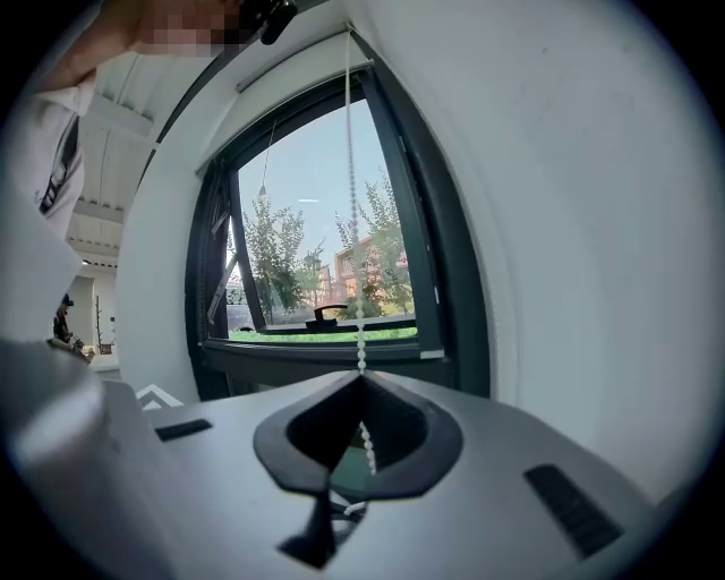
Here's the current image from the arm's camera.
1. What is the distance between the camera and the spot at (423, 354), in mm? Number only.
216
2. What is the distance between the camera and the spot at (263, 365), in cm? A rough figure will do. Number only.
33
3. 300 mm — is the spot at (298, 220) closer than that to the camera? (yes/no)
No
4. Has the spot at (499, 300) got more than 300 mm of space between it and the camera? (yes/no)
No
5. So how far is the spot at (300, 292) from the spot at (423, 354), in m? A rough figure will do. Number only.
0.47
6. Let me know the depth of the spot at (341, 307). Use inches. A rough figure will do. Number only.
21
